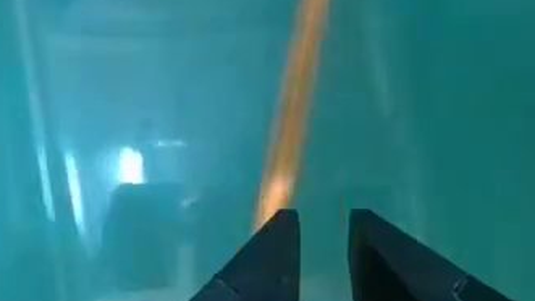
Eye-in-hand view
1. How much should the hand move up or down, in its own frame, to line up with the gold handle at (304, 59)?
Go 2.2 centimetres up.
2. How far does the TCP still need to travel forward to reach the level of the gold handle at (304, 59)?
7.7 centimetres along the approach axis.
